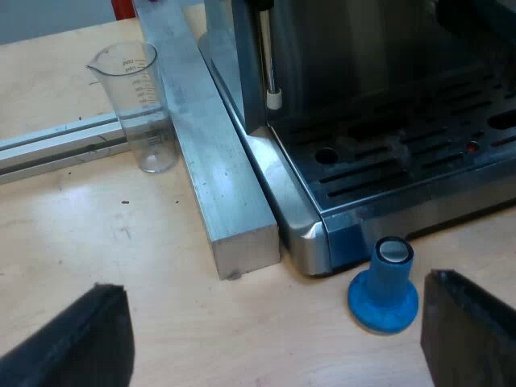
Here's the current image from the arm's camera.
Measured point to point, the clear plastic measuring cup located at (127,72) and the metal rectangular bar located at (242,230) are 19.3 centimeters apart.
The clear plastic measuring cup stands 11.3 centimeters high.
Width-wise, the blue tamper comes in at 4.7 centimeters.
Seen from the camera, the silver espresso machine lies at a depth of 42.1 centimeters.
